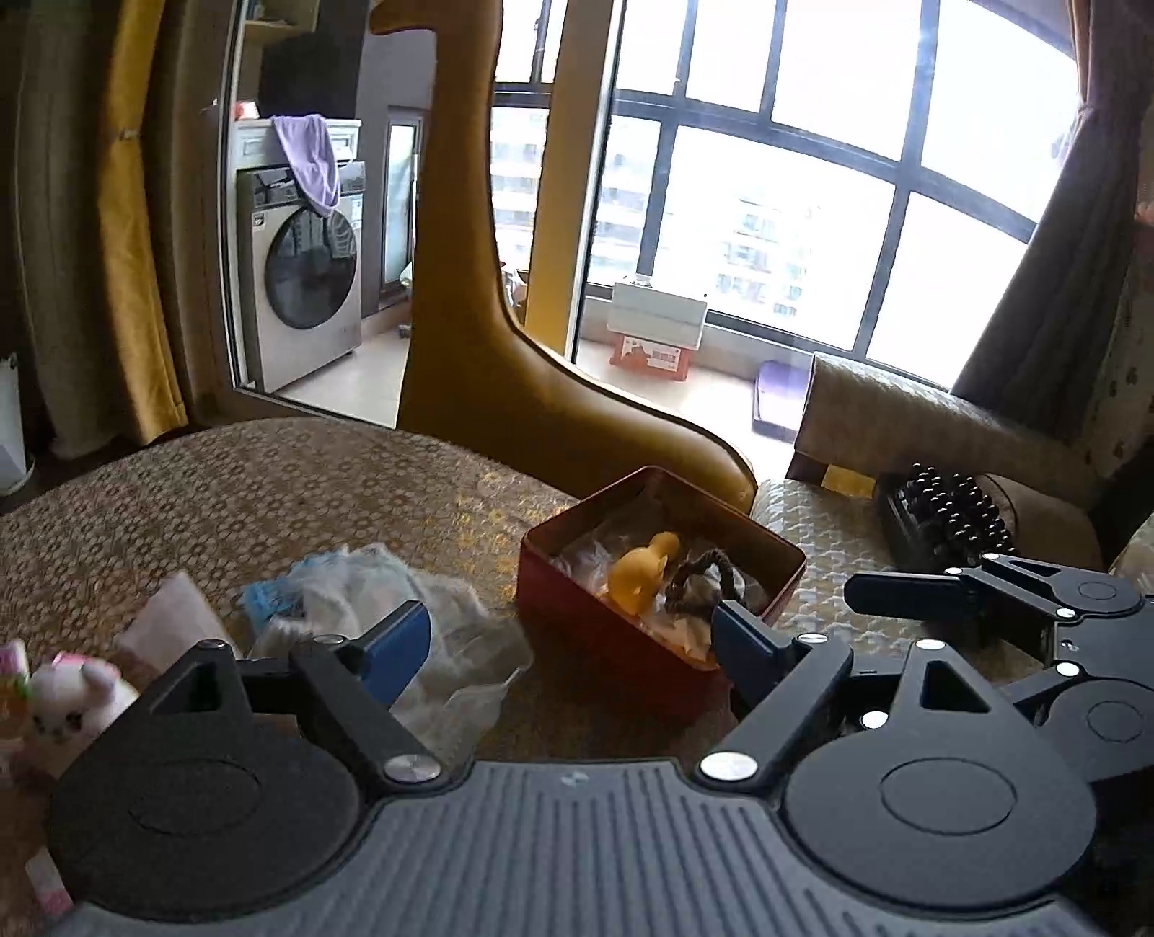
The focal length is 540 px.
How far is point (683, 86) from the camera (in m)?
1.898
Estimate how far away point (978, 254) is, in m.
1.784
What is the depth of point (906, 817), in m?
0.040
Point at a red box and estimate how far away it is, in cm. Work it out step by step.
Pixel: (642, 356)
Edge pixels: (613, 349), (689, 366)
Span in the image = √((689 − 613)² + (366 − 349)²) = 78 px
True span ≈ 34.1 cm
Depth = focal length × true span / span in the image = 540 × 34.1 / 78 = 236.1 cm
